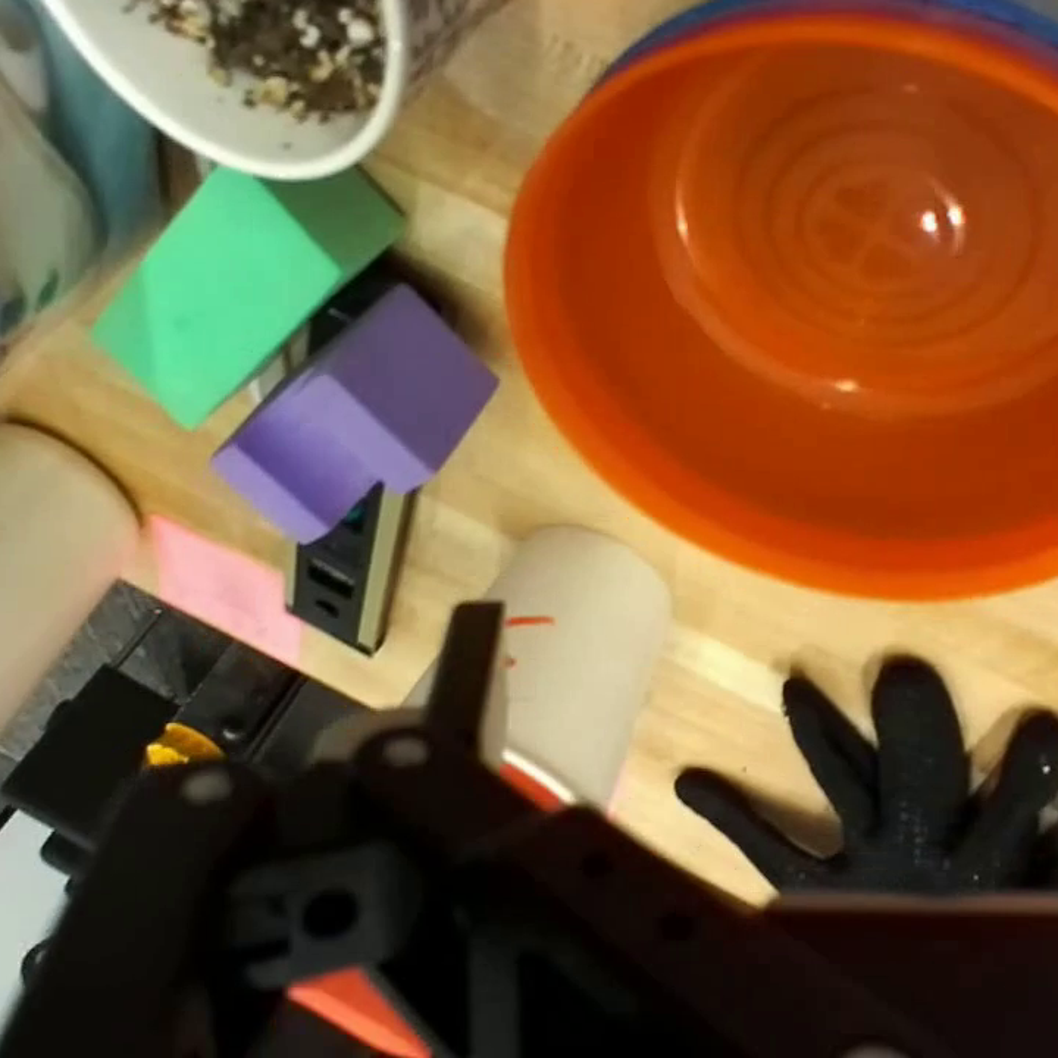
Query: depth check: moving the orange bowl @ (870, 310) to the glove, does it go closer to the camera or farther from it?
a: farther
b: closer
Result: a
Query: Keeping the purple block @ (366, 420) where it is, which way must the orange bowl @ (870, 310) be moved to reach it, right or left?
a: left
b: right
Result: a
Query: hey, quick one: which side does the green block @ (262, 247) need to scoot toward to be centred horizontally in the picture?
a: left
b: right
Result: b
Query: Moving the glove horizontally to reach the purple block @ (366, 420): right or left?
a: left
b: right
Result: a
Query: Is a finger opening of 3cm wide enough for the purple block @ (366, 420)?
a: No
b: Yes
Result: a
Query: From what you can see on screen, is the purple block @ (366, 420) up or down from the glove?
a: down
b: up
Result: b
